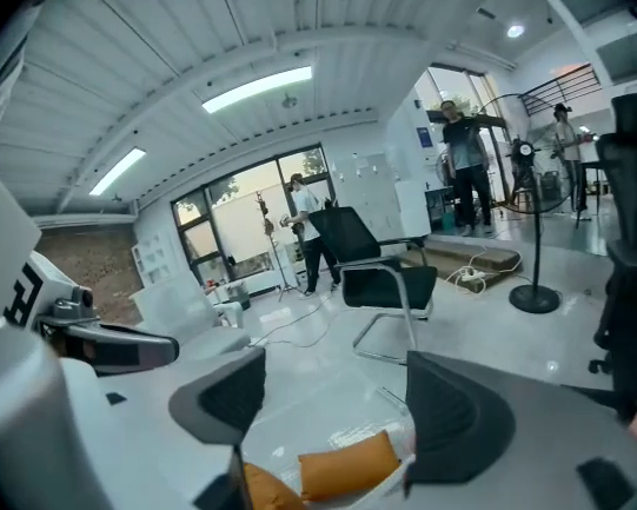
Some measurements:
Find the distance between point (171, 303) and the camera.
101cm.
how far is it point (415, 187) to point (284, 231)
262cm.
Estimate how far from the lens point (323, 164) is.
347cm.
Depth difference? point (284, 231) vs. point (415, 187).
88cm.
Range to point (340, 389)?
86cm.
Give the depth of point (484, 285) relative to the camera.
115cm.
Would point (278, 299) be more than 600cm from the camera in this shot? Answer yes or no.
No.
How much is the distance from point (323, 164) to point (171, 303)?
346cm.
